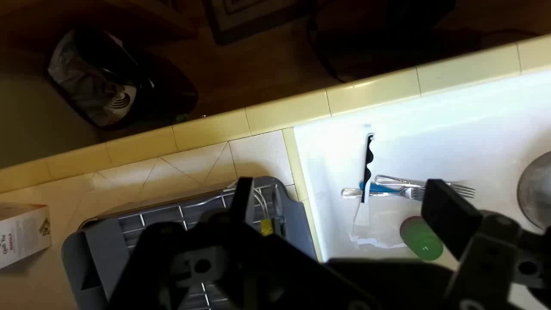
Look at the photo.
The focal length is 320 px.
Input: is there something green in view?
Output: yes, there is
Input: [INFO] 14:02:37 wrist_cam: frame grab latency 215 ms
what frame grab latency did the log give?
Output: 215 ms
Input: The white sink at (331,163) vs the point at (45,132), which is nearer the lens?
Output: the white sink at (331,163)
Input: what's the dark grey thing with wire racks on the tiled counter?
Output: a dish rack
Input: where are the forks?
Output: The forks are in the white sink.
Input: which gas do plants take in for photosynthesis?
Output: carbon dioxide
